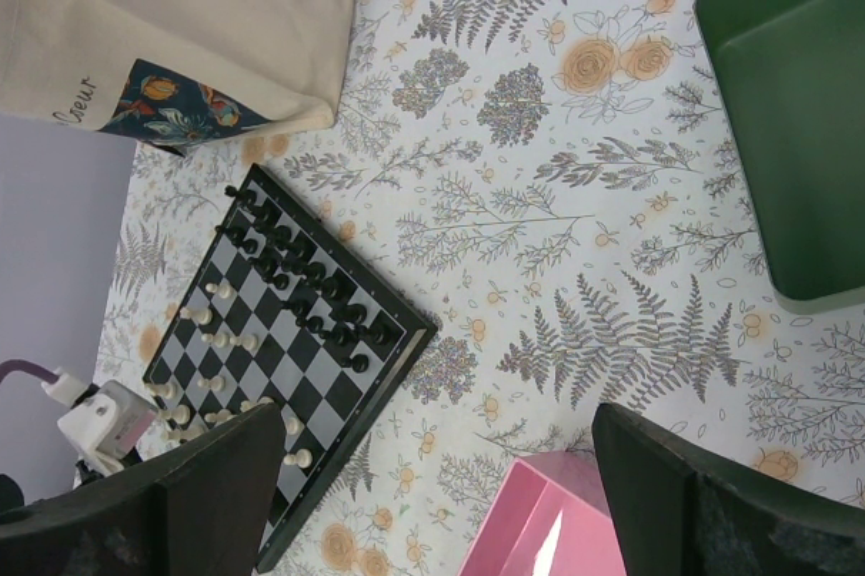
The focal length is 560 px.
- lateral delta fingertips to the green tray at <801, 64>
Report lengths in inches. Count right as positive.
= +8.3
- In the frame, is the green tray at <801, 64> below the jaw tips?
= no
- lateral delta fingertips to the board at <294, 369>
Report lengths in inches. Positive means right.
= -5.0
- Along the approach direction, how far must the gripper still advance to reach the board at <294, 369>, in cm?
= 22.6
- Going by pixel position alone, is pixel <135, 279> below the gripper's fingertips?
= no
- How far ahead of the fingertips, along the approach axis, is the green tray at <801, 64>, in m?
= 0.247
